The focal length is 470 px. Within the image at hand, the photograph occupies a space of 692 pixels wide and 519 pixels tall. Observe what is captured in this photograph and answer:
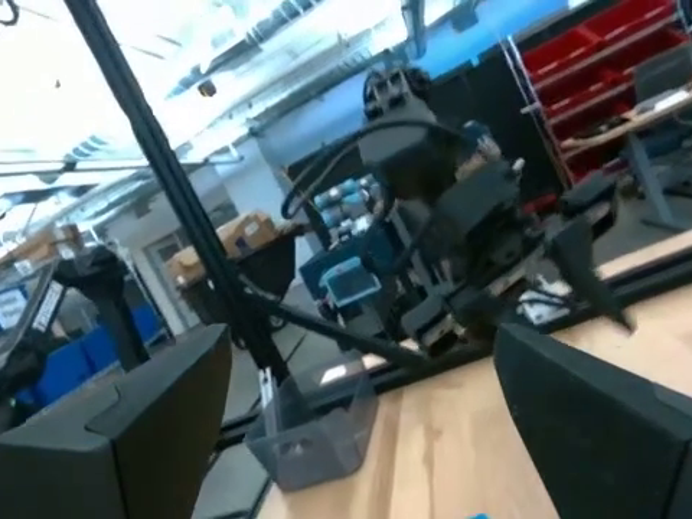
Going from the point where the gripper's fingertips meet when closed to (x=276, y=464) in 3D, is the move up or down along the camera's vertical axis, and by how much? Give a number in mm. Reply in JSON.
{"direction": "down", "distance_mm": 234}

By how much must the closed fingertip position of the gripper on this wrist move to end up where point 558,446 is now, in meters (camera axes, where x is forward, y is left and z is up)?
(-0.025, -0.034, -0.014)

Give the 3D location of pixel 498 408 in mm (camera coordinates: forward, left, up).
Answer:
(540, -172, -170)

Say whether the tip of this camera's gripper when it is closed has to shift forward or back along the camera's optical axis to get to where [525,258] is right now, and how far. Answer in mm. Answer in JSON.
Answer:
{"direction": "forward", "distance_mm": 239}

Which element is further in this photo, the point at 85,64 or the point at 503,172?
the point at 85,64

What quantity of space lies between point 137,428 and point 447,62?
5.020m

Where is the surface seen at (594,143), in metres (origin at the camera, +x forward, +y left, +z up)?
(3.241, -1.674, 0.784)

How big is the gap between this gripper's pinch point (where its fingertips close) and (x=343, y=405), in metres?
0.630

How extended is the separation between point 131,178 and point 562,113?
429.3 cm

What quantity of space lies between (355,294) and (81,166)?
130.29 inches

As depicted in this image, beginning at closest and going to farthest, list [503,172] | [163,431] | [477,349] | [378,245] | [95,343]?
[163,431], [503,172], [477,349], [378,245], [95,343]

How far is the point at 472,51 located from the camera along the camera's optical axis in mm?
4489

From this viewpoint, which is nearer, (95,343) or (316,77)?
(95,343)

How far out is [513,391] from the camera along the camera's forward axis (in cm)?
9.9

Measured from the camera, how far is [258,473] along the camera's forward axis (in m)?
0.654

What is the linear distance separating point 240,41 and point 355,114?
1.430 m

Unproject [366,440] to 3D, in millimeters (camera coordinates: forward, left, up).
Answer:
(589, -26, -229)

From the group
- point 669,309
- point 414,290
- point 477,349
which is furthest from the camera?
point 414,290

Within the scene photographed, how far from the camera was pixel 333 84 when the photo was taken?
501.2cm

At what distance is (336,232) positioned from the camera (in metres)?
2.894

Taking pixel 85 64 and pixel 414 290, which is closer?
pixel 414 290

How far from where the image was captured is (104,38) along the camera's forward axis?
0.657 m

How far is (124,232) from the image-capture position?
486.8 centimetres

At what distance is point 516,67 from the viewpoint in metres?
4.041

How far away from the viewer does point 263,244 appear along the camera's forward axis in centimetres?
527.2

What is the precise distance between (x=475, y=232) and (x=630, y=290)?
411 millimetres

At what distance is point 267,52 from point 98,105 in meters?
1.719
